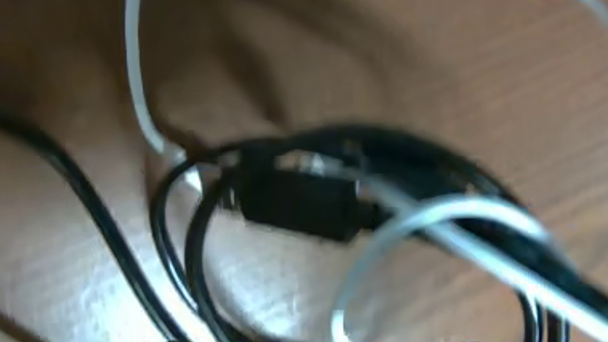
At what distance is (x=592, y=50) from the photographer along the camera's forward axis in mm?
206

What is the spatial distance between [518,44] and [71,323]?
7.11 inches

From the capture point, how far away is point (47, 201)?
0.149m

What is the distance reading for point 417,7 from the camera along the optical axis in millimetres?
178

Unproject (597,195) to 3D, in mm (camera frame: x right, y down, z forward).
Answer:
(128, 10, 220)

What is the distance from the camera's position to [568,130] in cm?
20.9

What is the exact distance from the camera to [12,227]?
14.7 centimetres

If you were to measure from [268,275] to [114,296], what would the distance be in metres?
0.048

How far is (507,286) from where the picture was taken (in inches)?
8.36

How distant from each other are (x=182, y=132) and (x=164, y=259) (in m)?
0.040

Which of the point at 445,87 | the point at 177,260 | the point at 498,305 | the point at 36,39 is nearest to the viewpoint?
the point at 36,39

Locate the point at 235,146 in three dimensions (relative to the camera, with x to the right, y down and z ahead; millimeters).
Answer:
(-21, -7, 162)

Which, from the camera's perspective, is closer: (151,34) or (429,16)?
(151,34)

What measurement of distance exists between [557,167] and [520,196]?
21mm

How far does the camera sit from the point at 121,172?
0.506 feet

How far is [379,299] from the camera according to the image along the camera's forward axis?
19.1 centimetres

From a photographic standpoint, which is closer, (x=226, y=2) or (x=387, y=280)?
(x=226, y=2)

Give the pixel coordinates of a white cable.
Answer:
[451, 232]

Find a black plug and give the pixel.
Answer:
(297,204)
